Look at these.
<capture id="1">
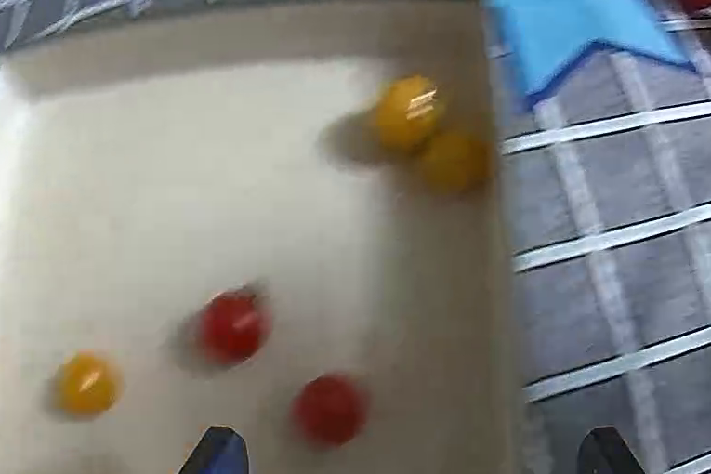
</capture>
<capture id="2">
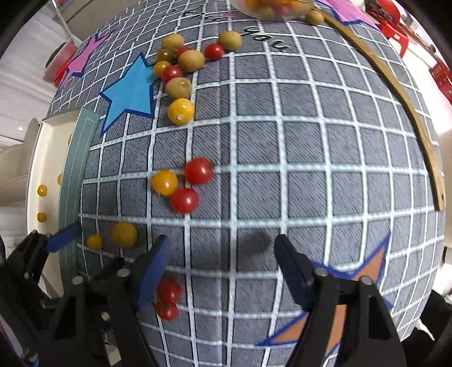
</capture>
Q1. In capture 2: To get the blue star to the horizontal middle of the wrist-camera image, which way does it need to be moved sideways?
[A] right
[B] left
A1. [A]

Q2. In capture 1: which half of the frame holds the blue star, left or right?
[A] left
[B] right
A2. [B]

